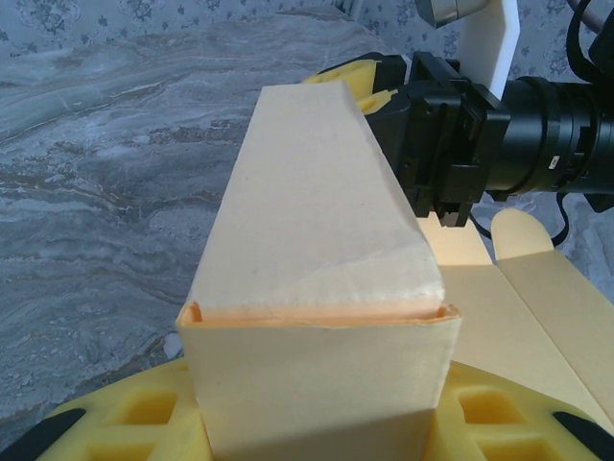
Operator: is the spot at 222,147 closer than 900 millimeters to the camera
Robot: Yes
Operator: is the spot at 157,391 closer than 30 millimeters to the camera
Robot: No
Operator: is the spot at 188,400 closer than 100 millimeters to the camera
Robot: Yes
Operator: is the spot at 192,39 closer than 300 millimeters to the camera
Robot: No
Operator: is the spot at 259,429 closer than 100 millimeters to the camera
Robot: Yes
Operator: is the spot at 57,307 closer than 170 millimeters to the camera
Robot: No
